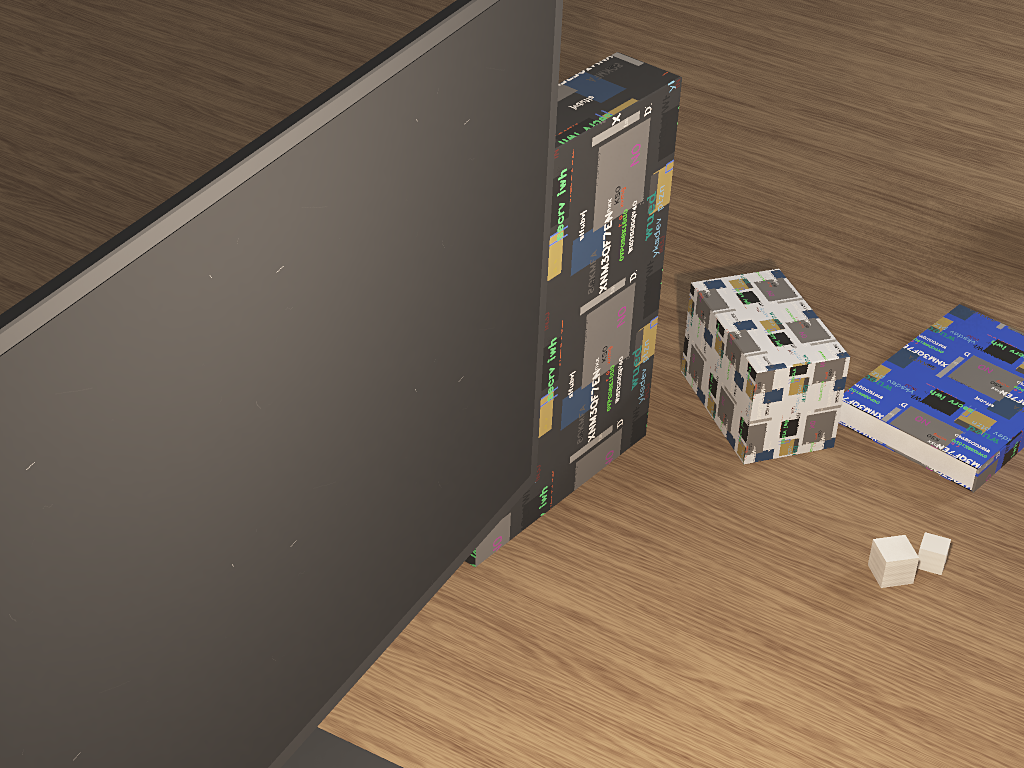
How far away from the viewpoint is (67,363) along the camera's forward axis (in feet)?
2.17

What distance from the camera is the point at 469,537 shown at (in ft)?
3.48

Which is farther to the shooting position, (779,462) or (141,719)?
(779,462)

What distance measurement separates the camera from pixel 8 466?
2.128 ft

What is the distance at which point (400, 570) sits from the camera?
986 mm

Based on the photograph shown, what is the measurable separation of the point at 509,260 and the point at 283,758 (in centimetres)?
29.0

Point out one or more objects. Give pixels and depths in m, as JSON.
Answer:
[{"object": "cube", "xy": [933, 553], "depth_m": 1.196}, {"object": "box", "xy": [763, 365], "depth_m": 1.247}]

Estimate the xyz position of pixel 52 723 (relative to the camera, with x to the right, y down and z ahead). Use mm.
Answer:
(-186, 137, 729)

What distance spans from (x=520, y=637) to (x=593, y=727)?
0.284 ft

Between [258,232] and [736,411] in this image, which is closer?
[258,232]

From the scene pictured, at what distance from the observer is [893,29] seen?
1877 mm

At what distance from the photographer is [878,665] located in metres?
1.13

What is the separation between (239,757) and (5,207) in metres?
0.79

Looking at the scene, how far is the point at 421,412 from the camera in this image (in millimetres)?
944

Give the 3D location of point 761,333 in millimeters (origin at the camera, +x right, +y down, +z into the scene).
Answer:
(177, -36, 1278)

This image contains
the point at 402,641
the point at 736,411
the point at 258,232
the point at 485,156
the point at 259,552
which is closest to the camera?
the point at 258,232

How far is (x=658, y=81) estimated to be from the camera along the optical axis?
1.13 metres

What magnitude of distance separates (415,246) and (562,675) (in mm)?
354
